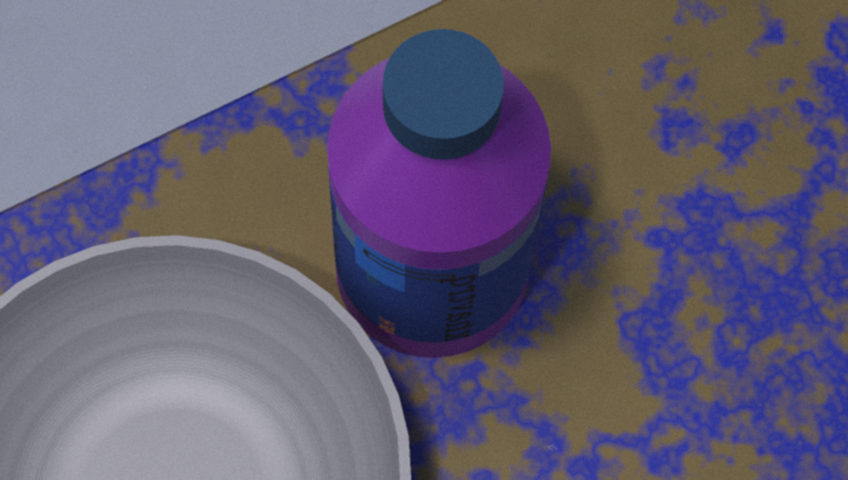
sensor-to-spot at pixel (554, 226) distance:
24.3in
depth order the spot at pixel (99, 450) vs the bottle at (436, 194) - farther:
the spot at pixel (99, 450)
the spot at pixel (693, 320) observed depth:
23.9in
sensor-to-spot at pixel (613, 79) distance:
25.1in
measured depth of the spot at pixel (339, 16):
61.8in
